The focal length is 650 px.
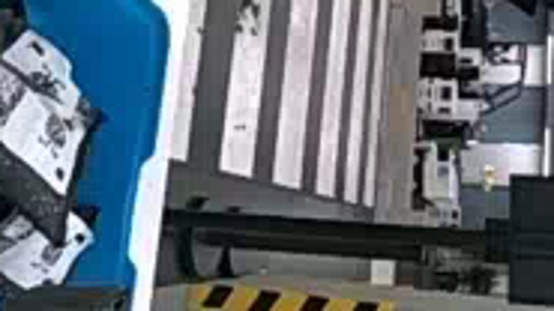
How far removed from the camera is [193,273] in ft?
8.61

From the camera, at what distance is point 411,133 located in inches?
309.59

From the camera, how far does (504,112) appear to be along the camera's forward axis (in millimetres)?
10131

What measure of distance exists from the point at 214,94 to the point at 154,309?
87.7cm

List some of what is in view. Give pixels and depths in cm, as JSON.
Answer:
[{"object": "bin", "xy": [115, 19], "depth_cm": 51.7}, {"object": "packets", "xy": [34, 109], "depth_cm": 43.5}]

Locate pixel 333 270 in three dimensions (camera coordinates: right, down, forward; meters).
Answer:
(0.452, 0.883, 5.078)

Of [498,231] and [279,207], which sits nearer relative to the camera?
[498,231]

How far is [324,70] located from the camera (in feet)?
14.35

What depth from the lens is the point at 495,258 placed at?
160.6 cm

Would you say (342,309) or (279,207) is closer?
(342,309)

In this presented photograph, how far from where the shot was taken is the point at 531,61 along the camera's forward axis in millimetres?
9990

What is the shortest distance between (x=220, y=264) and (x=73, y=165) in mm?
2430

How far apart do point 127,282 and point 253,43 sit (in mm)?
2645

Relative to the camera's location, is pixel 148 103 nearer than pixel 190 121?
Yes

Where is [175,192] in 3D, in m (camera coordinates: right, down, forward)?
(-0.363, 0.133, 2.471)

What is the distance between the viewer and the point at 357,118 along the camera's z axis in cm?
550.2

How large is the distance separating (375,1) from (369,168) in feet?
5.25

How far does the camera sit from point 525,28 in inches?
348.04
